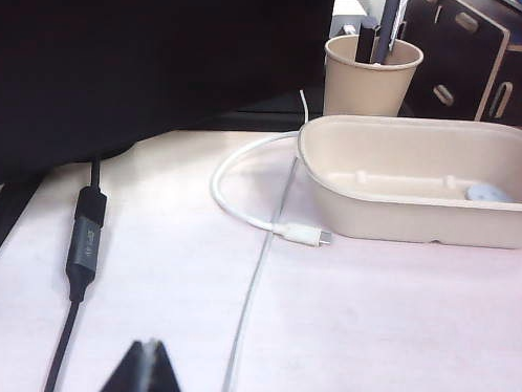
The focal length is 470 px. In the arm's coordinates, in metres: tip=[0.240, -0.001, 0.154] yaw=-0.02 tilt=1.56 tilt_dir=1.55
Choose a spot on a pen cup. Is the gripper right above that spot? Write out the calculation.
Pen cup: pixel (370, 73)
Where the gripper would land: below the image
Error right in the image ≈ 0.142 m
Error up in the image ≈ 0.293 m
Image right, in the arm's axes = (cos(yaw), sin(yaw)) = (cos(-0.02), sin(-0.02)) = (1.000, -0.020)
Image up, in the arm's axes = (-sin(yaw), cos(yaw)) = (0.020, 1.000)
Move = error right × image right + error up × image up = 0.142 × (1.000, -0.020) + 0.293 × (0.020, 1.000) = (0.148, 0.290) m
New position = tip + move = (0.240, -0.001) + (0.148, 0.290) = (0.388, 0.289) m
Distance to move = √(0.148² + 0.290²) = 0.326 m
Lined up (within 0.02 m)? 0.326 ≥ 0.02, so no
